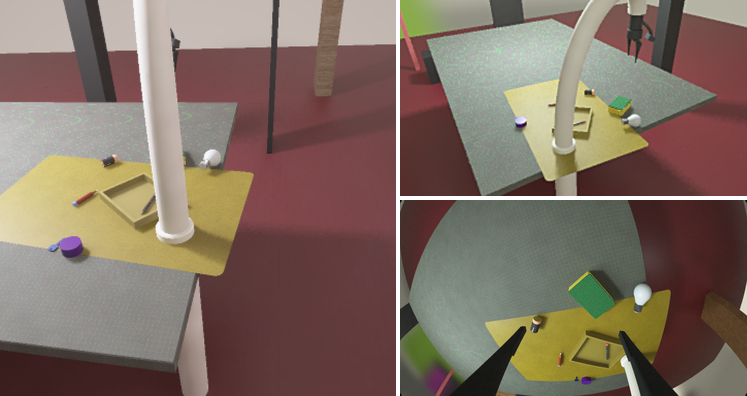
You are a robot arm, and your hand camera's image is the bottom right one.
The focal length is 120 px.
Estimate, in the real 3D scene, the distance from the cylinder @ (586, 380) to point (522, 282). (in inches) 20.1 in
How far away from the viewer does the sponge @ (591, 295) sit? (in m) 0.293 m
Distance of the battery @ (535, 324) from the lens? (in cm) 34.8 cm
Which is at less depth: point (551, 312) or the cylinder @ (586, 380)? point (551, 312)
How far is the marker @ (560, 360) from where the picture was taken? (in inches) 17.2 in
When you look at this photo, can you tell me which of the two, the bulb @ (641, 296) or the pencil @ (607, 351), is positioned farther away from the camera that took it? the pencil
